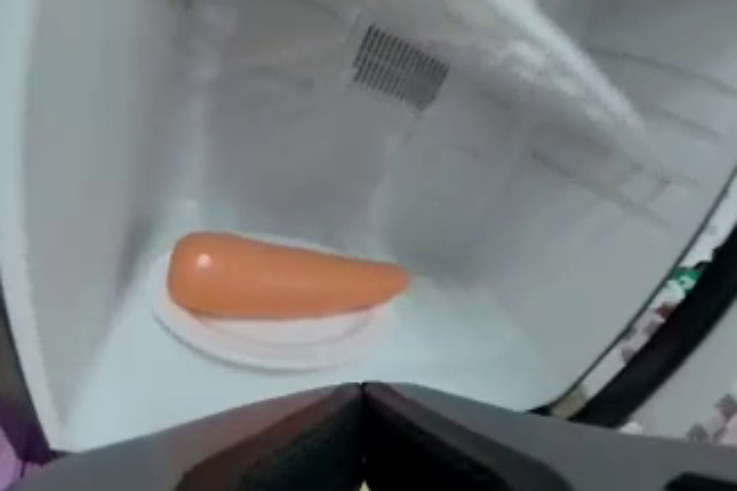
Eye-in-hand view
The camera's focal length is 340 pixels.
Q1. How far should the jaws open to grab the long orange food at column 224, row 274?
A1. 44 mm

